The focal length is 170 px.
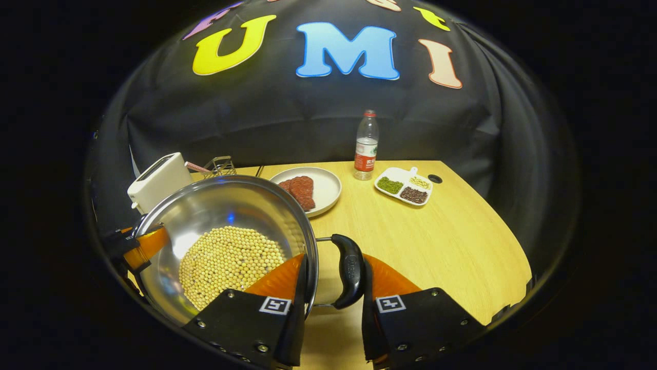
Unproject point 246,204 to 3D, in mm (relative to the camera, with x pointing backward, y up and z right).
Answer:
(-218, -26, -122)

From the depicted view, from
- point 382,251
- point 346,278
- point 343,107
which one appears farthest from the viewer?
point 343,107

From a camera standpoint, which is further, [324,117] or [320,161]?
[320,161]

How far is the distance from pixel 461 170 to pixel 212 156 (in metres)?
1.09

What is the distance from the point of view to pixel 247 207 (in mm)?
219

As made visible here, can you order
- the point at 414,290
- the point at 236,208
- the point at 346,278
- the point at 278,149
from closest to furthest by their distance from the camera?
1. the point at 414,290
2. the point at 346,278
3. the point at 236,208
4. the point at 278,149

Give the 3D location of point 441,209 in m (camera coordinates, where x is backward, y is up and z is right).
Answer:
(-0.366, -0.062, 0.299)

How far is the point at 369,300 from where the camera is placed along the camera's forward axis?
0.07m

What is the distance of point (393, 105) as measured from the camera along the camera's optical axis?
466mm

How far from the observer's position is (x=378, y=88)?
1.423ft

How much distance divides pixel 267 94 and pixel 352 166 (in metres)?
0.41

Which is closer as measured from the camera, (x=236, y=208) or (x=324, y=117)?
(x=236, y=208)

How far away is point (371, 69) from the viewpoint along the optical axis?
0.39 metres

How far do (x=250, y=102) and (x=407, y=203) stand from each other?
595mm

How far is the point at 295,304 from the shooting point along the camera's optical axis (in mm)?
65

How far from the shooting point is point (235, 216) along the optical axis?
0.22m

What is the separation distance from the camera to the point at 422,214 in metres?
0.36

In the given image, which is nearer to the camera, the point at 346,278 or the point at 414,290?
the point at 414,290

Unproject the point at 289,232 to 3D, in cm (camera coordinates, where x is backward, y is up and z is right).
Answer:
(-19.0, -6.0, -5.0)

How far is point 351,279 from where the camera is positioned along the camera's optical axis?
0.322 feet

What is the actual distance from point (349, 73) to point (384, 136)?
28.2 centimetres

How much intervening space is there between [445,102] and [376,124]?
37.5 cm

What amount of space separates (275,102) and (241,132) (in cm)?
17.5
